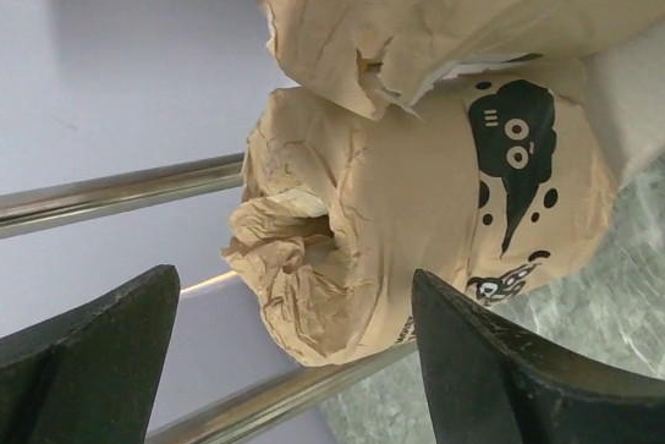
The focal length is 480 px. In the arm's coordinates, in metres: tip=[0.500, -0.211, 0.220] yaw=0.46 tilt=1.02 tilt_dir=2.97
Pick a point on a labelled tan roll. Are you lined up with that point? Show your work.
Labelled tan roll: pixel (484, 188)
Going straight down, the gripper lands at: (355, 267)
Error right in the picture ≈ 0.017 m
Error up in the picture ≈ 0.023 m
Picture right, in the arm's axes = (cos(yaw), sin(yaw)) = (cos(0.46), sin(0.46)) = (0.896, 0.444)
Picture up, in the arm's axes = (-sin(yaw), cos(yaw)) = (-0.444, 0.896)
Move = error right · picture right + error up · picture up = 0.017 · (0.896, 0.444) + 0.023 · (-0.444, 0.896) = (0.005, 0.028) m
Goal = tip + move = (0.500, -0.211) + (0.005, 0.028) = (0.505, -0.183) m
Distance to move = √(0.005² + 0.028²) = 0.028 m
Lined up (within 0.02 m)? 0.028 ≥ 0.02, so no
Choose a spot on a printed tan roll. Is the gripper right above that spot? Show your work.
Printed tan roll: pixel (373, 7)
Going straight down, the gripper lands at: (355, 267)
Error right in the picture ≈ 0.015 m
Error up in the picture ≈ 0.077 m
Picture right, in the arm's axes = (cos(yaw), sin(yaw)) = (cos(0.46), sin(0.46)) = (0.896, 0.444)
Picture up, in the arm's axes = (-sin(yaw), cos(yaw)) = (-0.444, 0.896)
Move = error right · picture right + error up · picture up = 0.015 · (0.896, 0.444) + 0.077 · (-0.444, 0.896) = (-0.021, 0.076) m
Goal = tip + move = (0.500, -0.211) + (-0.021, 0.076) = (0.479, -0.135) m
Distance to move = √((-0.021)² + 0.076²) = 0.079 m
Lined up (within 0.02 m)? 0.079 ≥ 0.02, so no
